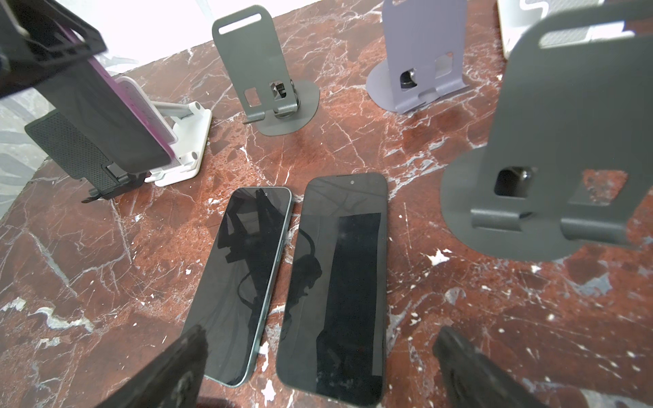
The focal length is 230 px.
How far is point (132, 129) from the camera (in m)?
0.222
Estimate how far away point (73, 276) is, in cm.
27.7
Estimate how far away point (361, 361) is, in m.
0.140
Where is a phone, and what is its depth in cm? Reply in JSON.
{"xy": [332, 342], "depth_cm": 15.0}
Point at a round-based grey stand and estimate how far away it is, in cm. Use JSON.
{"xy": [540, 242], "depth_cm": 14.2}
